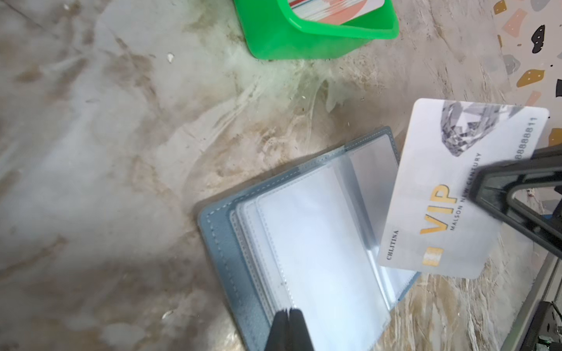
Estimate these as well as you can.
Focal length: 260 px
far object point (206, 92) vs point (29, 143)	Point (206, 92)
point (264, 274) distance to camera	11.6 cm
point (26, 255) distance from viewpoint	8.0 cm
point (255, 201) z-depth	12.0 cm
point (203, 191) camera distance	11.3 cm
